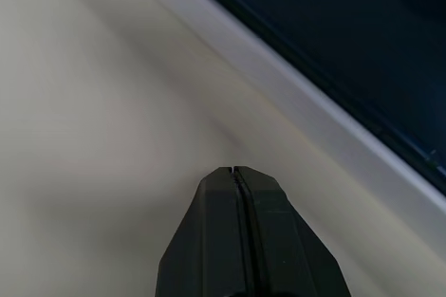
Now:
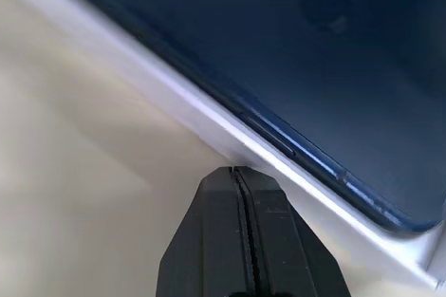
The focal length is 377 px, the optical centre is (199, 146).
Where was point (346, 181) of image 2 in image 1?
moved
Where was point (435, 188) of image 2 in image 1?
out of view
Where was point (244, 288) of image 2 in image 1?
on the gripper
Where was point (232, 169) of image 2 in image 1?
on the gripper
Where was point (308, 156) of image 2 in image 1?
moved
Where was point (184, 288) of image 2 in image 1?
on the gripper
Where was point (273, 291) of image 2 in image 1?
on the gripper
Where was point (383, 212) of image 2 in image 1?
moved
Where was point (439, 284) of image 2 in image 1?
out of view
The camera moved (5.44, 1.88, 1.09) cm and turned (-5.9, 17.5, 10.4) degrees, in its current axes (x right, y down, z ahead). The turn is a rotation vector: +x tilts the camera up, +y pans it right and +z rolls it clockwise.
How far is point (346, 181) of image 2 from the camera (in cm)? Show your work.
Match in image 1: it moved, so can't triangulate
Depth by eye ~ 8.8 cm
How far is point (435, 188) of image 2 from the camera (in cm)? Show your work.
Match in image 1: out of view, so can't triangulate
Depth by eye ~ 9.4 cm
